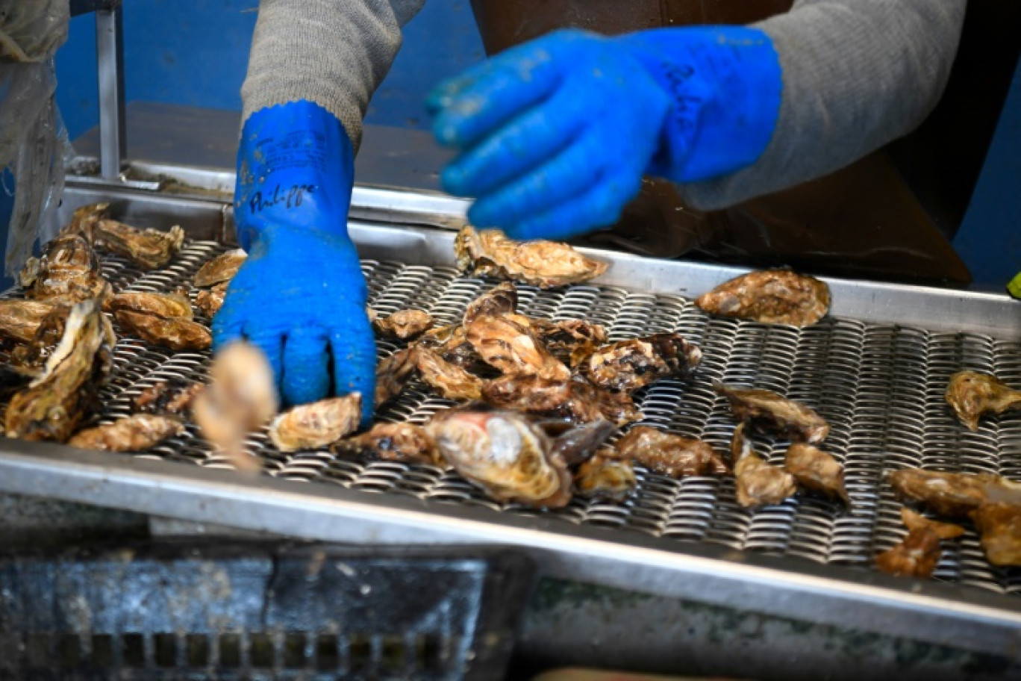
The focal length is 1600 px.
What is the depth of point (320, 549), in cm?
96.3
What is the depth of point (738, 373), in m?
1.238
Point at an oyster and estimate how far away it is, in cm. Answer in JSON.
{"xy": [502, 456], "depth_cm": 102.1}
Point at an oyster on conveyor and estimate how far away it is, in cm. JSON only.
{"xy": [523, 259], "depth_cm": 136.8}
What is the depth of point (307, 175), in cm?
122.7
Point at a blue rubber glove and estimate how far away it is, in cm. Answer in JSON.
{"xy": [601, 122], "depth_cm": 95.7}
